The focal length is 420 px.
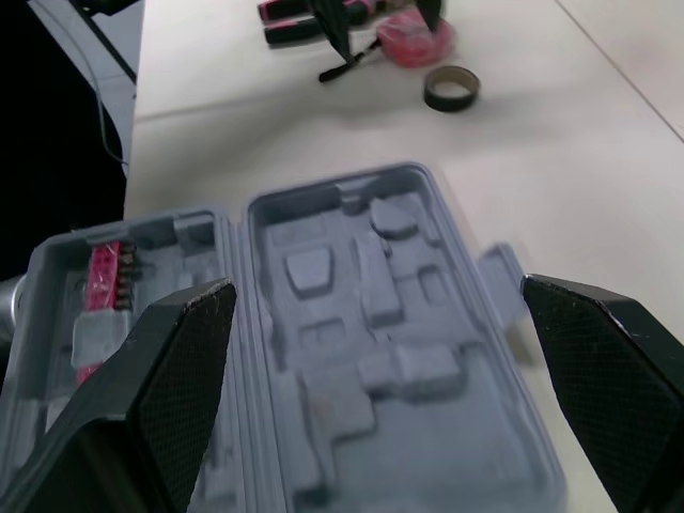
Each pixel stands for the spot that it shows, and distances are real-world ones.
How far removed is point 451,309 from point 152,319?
0.180 metres

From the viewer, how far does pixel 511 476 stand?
183 mm

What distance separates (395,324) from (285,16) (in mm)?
321

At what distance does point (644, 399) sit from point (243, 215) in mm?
227

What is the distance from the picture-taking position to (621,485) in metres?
0.068

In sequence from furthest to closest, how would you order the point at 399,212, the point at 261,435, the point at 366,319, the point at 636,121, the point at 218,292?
the point at 636,121 > the point at 399,212 > the point at 366,319 > the point at 261,435 > the point at 218,292

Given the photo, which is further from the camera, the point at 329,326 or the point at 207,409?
the point at 329,326

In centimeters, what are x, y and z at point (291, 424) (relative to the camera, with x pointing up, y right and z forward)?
(-7.9, -2.5, 19.6)

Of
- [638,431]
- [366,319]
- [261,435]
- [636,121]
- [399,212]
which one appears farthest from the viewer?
[636,121]

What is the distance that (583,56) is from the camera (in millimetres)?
347

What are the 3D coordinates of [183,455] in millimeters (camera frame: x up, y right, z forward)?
(-33, -26, 67)

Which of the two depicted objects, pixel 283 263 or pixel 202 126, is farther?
pixel 202 126

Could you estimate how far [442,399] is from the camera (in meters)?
0.205

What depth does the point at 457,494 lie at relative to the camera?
182 mm

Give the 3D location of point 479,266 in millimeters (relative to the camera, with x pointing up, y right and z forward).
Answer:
(-6, 73, 226)

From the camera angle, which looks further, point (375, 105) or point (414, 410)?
point (375, 105)

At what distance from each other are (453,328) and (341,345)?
60 millimetres

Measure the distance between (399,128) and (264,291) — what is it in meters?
0.162

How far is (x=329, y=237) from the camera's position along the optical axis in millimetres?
258

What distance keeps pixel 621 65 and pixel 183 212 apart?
0.359 m

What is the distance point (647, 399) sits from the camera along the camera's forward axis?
0.061 metres

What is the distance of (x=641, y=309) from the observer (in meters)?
0.071

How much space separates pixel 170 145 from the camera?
320 mm
